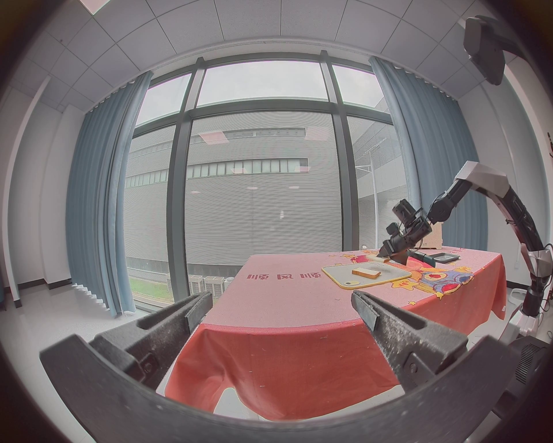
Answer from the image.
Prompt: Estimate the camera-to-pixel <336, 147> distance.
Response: Roughly 1189 mm.

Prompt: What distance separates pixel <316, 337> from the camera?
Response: Roughly 198 mm from the viewpoint.

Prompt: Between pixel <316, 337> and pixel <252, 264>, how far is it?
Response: About 447 mm apart.

